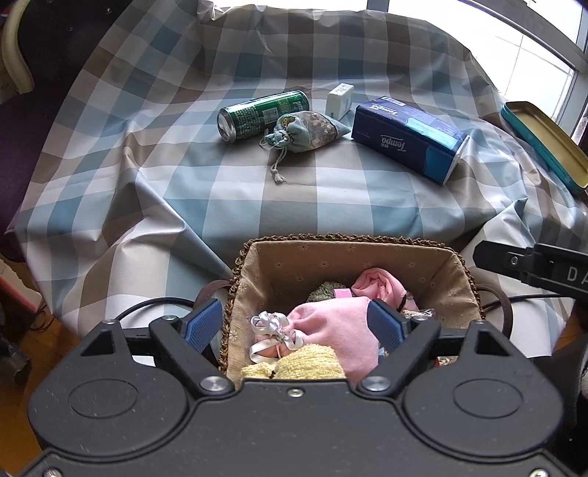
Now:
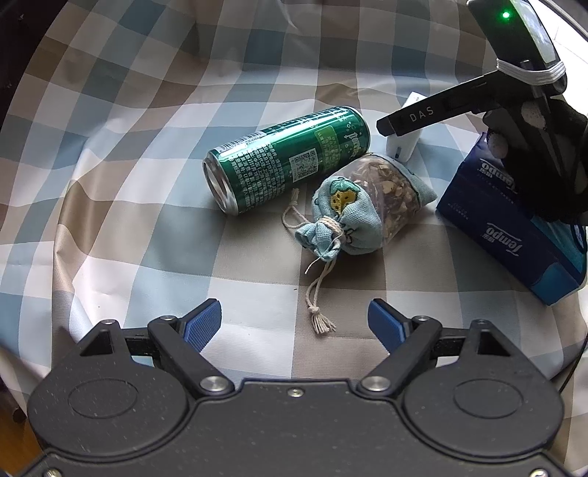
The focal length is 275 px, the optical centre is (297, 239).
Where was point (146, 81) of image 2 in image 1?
[167, 87]
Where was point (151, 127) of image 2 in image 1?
[175, 113]
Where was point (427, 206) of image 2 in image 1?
[344, 136]
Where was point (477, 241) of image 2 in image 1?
[379, 151]
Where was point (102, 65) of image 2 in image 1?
[137, 72]
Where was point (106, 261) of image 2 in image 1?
[154, 167]
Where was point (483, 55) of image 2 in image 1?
[409, 58]
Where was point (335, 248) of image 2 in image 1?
[284, 139]
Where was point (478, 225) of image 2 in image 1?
[376, 139]
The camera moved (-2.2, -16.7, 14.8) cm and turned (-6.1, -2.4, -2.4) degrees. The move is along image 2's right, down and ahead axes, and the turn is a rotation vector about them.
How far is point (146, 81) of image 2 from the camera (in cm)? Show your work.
Same point in image 1: (167, 87)
Lens distortion: too large to triangulate
Estimated depth ≈ 34.3 cm
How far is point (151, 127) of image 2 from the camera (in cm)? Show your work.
Same point in image 1: (175, 113)
Lens distortion: too large to triangulate
Estimated depth ≈ 30.7 cm
